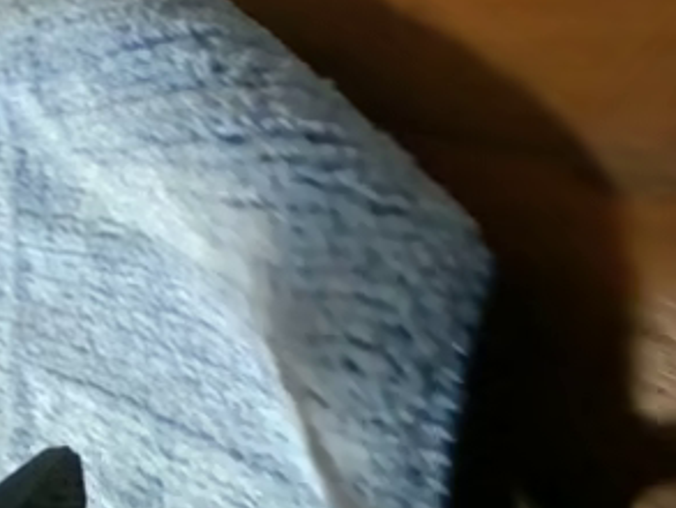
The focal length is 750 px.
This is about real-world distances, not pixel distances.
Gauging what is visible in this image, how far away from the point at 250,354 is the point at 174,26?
0.183ft

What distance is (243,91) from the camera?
0.11 m

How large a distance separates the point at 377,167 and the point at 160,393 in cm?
7.9

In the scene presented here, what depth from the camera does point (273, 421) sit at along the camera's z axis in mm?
126

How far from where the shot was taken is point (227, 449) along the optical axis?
5.39 inches

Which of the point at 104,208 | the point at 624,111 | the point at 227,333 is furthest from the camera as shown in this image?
the point at 104,208

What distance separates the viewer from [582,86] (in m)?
0.09

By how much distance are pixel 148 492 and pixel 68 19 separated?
0.10 meters

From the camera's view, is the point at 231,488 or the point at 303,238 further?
the point at 231,488

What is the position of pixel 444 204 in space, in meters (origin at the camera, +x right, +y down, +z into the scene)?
(0.013, -0.006, 0.094)

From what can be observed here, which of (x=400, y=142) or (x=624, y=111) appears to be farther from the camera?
(x=400, y=142)

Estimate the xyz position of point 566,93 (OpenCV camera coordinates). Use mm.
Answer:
(27, -19, 91)

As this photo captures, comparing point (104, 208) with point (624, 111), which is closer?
point (624, 111)

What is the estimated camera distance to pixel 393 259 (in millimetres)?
93

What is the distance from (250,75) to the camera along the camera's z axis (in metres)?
0.11

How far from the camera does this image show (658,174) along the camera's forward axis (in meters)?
0.09

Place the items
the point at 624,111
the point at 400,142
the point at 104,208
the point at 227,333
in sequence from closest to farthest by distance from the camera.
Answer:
the point at 624,111 < the point at 400,142 < the point at 227,333 < the point at 104,208

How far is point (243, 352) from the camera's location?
13.0cm

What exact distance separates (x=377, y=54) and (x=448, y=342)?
0.04 meters

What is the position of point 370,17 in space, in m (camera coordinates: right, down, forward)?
(0.005, -0.035, 0.110)

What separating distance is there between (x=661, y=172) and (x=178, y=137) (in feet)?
0.22

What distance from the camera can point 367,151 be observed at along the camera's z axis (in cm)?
9.7

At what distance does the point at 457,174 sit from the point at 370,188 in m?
0.01
